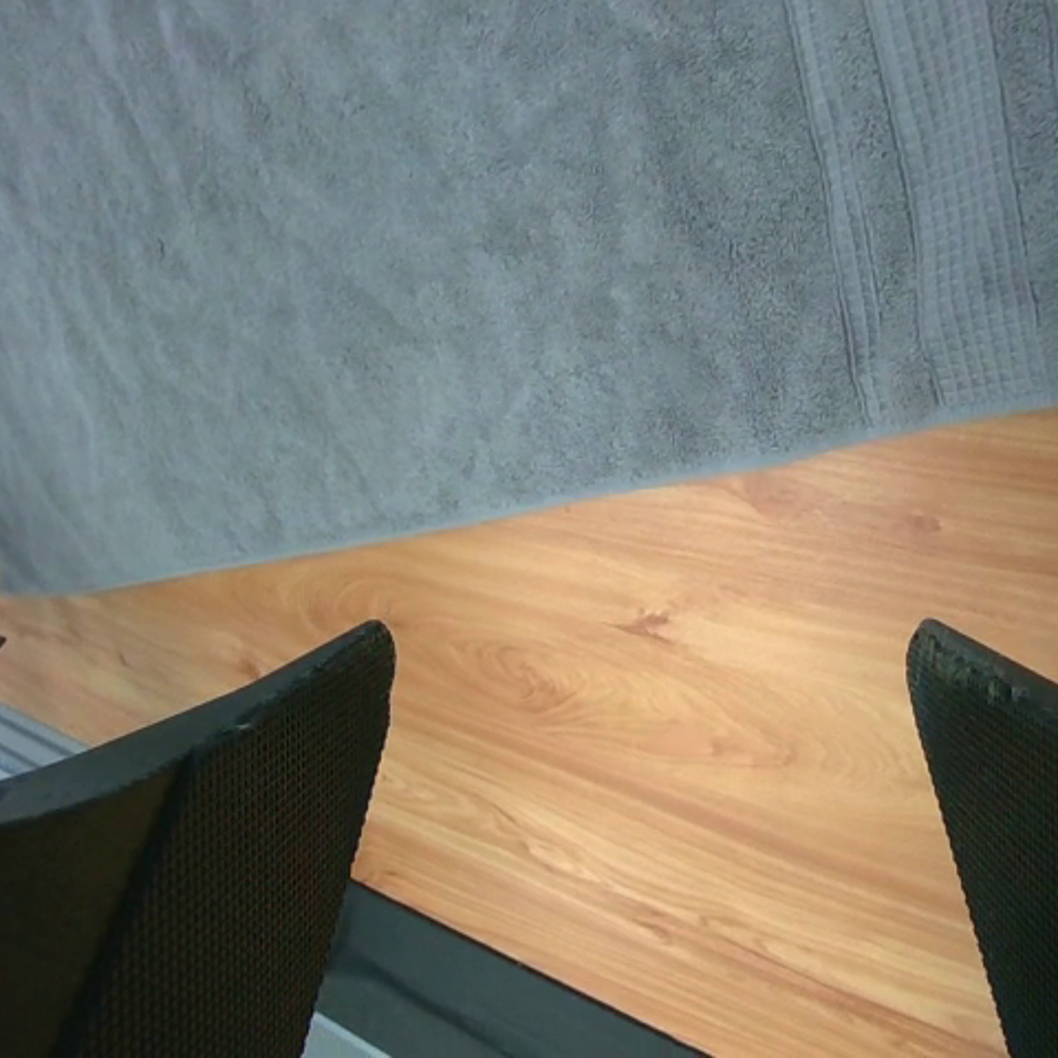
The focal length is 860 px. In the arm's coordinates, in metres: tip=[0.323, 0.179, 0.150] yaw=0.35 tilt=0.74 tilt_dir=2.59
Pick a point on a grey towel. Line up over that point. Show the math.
Grey towel: at (327, 274)
Spot straight below the gripper: (870, 475)
Offset right in the picture ≈ -0.223 m
Offset up in the picture ≈ 0.057 m
Picture right, in the arm's axes = (cos(yaw), sin(yaw)) = (cos(0.35), sin(0.35)) = (0.939, 0.343)
Picture up, in the arm's axes = (-sin(yaw), cos(yaw)) = (-0.343, 0.939)
Move = offset right · picture right + offset up · picture up = -0.223 · (0.939, 0.343) + 0.057 · (-0.343, 0.939) = (-0.229, -0.023) m
New position = tip + move = (0.323, 0.179) + (-0.229, -0.023) = (0.094, 0.156) m
Distance to move = √((-0.229)² + (-0.023)²) = 0.230 m
Lined up before moving (within 0.02 m)? 0.230 ≥ 0.02, so no
